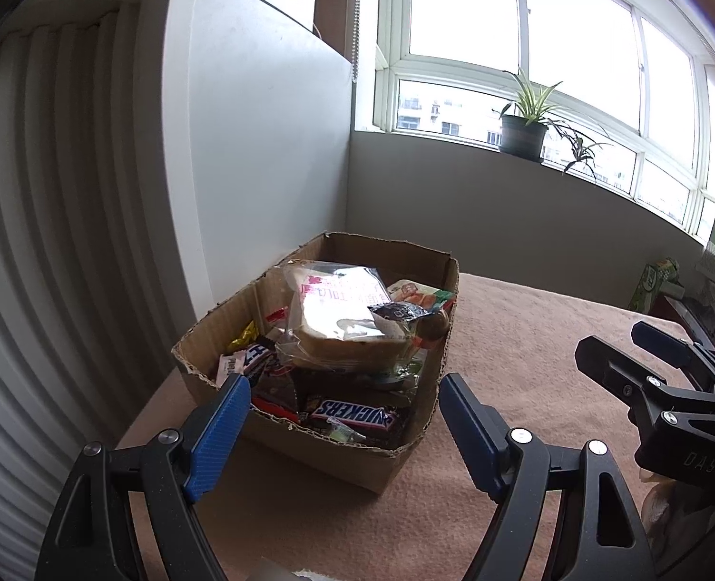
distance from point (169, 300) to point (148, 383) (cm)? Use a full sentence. In the real scene, point (169, 300) and point (148, 383) are separated by 18.0 centimeters, point to point.
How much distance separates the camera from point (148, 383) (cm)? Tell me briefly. From the lens, point (148, 383) is about 33.2 centimeters away.
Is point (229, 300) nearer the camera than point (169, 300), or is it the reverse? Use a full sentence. Checking point (229, 300) against point (169, 300), the one with less depth is point (229, 300).
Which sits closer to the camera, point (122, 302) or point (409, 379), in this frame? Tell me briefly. Depth-wise, of point (122, 302) and point (409, 379), the nearer is point (409, 379).
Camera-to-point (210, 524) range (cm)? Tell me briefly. The scene depth at point (210, 524) is 12.0 centimeters.
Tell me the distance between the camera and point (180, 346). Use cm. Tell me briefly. The distance between the lens and point (180, 346) is 17.3 centimeters.
